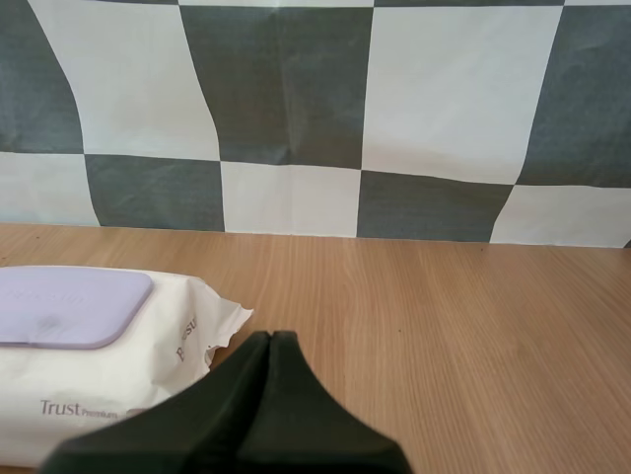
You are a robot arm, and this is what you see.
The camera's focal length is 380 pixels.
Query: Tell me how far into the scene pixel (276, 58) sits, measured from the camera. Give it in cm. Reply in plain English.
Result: Measured from the camera, pixel (276, 58) is 33.1 cm away.
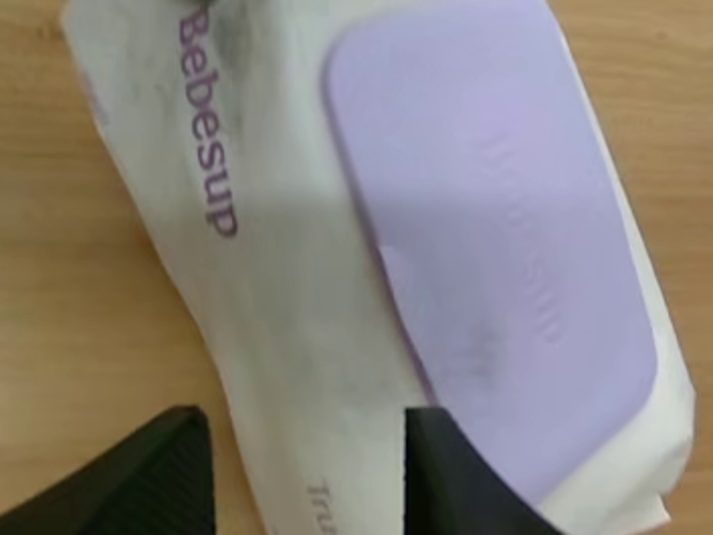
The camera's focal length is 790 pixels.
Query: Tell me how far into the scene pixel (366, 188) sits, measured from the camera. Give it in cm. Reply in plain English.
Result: Measured from the camera, pixel (366, 188) is 16.0 cm away.
